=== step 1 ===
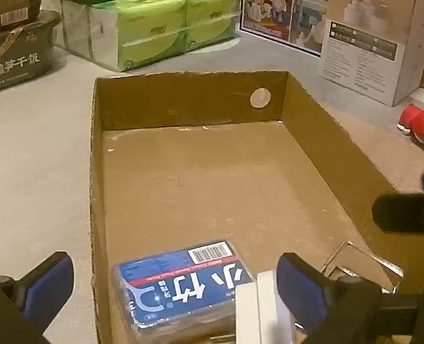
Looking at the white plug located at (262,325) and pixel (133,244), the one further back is pixel (133,244).
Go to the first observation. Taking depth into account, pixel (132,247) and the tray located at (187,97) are 190 mm apart.
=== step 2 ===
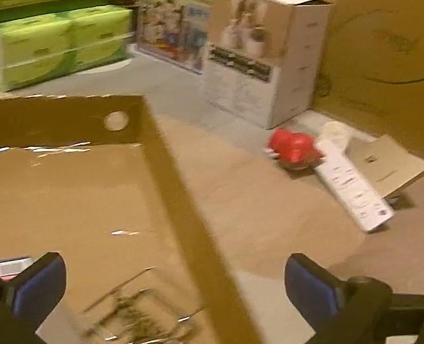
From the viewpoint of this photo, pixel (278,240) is 384 mm away.
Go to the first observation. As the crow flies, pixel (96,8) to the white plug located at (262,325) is 500 mm.
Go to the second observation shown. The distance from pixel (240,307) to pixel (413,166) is 310 mm.
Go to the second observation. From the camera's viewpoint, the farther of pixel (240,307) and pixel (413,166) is pixel (413,166).
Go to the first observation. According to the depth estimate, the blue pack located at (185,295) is 232 mm from the camera.
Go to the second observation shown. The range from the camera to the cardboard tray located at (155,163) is 420 mm.
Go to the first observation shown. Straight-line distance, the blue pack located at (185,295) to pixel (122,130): 244 mm.
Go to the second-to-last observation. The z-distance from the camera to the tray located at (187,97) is 429 mm.
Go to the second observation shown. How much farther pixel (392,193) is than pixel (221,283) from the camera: 168 mm.
